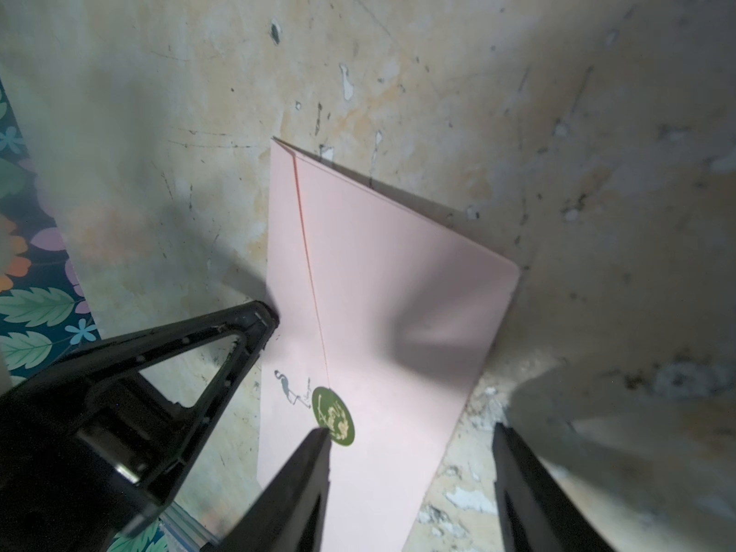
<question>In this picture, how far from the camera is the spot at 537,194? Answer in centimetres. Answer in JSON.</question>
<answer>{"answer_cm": 7.3}</answer>
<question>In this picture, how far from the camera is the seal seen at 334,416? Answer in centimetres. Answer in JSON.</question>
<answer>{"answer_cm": 15.3}</answer>
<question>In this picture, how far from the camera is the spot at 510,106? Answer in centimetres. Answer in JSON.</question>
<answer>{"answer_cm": 7.2}</answer>
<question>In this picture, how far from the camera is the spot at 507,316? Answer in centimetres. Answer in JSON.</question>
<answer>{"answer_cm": 8.6}</answer>
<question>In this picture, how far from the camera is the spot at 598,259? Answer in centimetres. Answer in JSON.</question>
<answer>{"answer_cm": 6.8}</answer>
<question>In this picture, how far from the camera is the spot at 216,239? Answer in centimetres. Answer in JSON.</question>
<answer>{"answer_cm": 18.2}</answer>
